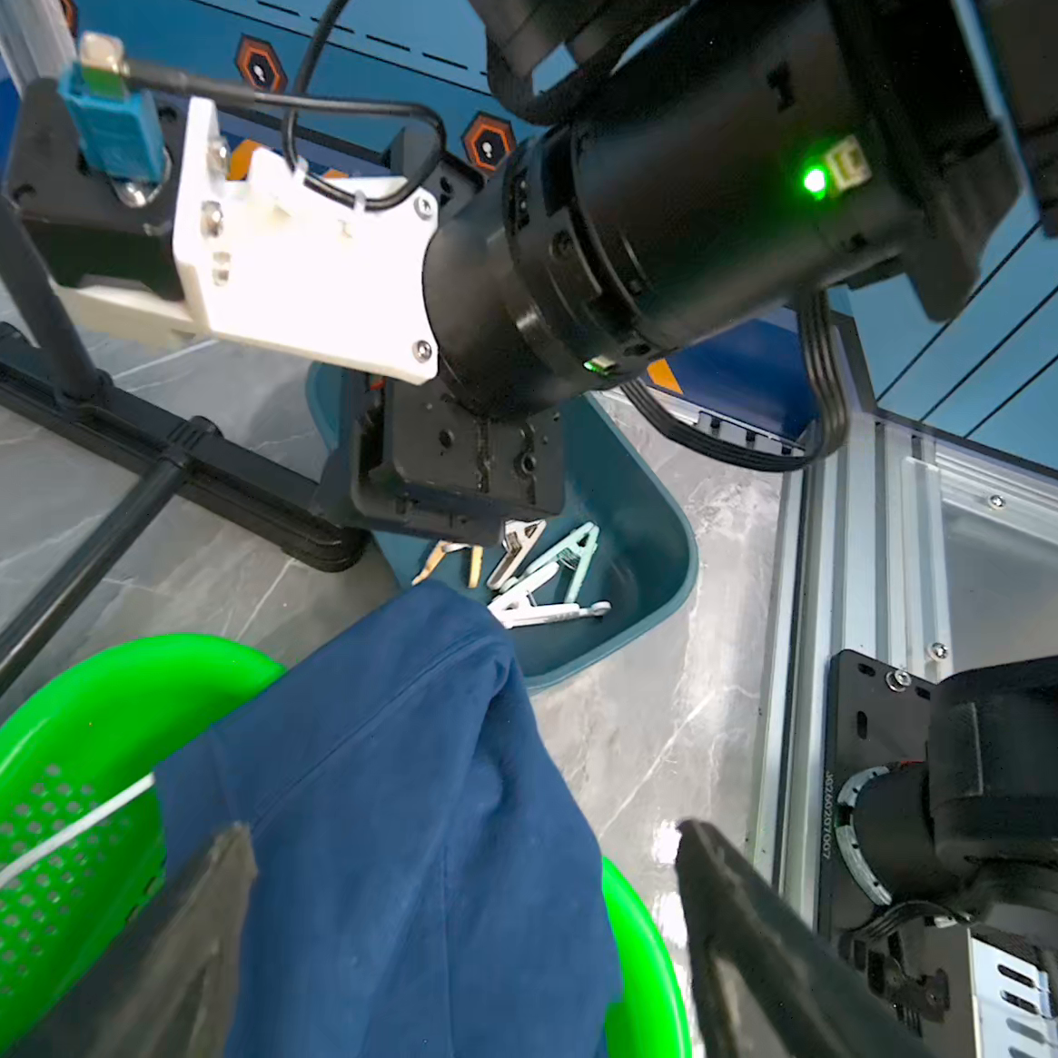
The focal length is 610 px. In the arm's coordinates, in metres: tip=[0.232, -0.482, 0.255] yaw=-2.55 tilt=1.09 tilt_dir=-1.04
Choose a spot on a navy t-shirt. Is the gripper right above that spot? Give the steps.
Navy t-shirt: pixel (398, 825)
Spot straight below the gripper: (422, 922)
Offset right in the image ≈ -0.010 m
Offset up in the image ≈ 0.026 m
Image right, in the arm's axes = (cos(yaw), sin(yaw)) = (cos(-2.55), sin(-2.55)) = (-0.830, -0.558)
Image up, in the arm's axes = (-sin(yaw), cos(yaw)) = (0.558, -0.830)
Move = offset right * image right + offset up * image up = -0.010 * (-0.830, -0.558) + 0.026 * (0.558, -0.830) = (0.023, -0.016) m
Goal = tip + move = (0.232, -0.482) + (0.023, -0.016) = (0.255, -0.498) m
Length of the move = sqrt(0.023^2 + (-0.016)^2) = 0.028 m
Lined up (within 0.02 m)? 0.028 >= 0.02, so no
